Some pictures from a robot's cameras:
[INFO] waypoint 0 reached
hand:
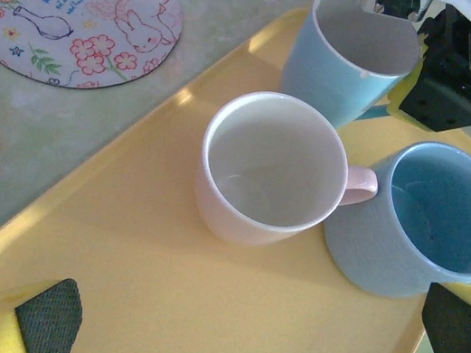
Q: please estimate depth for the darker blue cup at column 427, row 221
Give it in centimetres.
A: About 30.2 cm.
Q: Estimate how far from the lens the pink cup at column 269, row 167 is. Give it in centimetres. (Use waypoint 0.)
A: About 26.5 cm.
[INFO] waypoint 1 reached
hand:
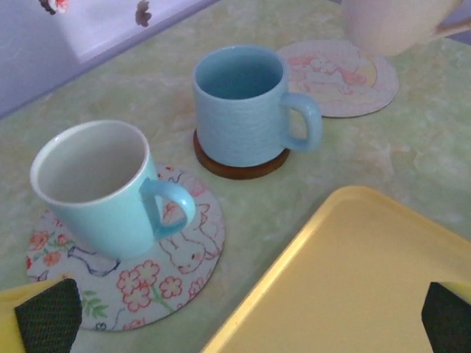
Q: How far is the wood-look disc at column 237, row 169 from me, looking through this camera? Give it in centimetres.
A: About 36.8 cm.
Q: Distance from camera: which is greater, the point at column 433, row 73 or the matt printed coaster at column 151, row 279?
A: The point at column 433, row 73.
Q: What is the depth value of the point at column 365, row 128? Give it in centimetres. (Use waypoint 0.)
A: About 33.6 cm.
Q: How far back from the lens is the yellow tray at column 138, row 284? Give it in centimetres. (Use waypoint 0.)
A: About 24.8 cm.
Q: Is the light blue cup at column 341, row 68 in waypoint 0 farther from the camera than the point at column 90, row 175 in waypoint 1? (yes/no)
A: No.
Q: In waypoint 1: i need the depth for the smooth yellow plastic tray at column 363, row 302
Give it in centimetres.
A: About 28.5 cm.
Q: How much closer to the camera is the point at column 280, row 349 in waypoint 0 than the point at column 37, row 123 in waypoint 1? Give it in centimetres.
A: 19.4 cm.
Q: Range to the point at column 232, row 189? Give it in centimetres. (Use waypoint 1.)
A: About 36.7 cm.
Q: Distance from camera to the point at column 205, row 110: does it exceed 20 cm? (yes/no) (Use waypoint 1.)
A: Yes.
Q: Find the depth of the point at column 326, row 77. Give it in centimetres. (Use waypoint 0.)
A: About 23.4 cm.
